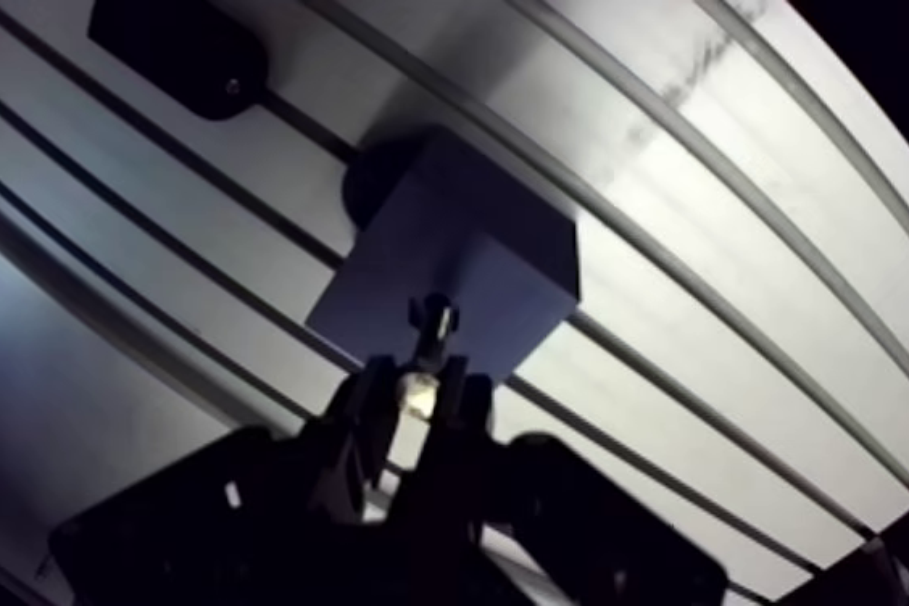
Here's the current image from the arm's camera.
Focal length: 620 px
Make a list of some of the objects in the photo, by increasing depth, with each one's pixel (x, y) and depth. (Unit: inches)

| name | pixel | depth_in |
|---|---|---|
| black plastic part | [600, 545] | 4.1 |
| purple box | [437, 213] | 7.8 |
| black plastic part | [426, 315] | 7.9 |
| black plastic part | [200, 57] | 8.9 |

